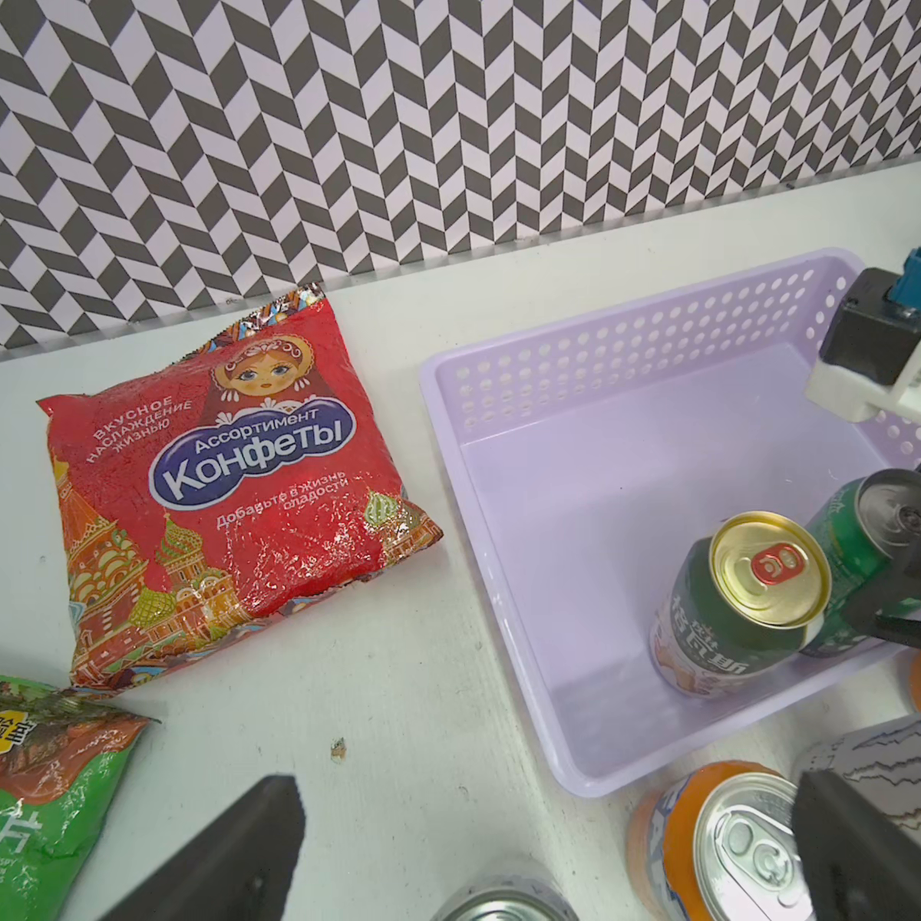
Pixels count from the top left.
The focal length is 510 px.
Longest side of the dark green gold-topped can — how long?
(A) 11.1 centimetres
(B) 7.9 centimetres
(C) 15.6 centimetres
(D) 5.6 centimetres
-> A
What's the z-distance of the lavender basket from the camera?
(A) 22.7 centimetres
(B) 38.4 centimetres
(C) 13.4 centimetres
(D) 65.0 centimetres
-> B
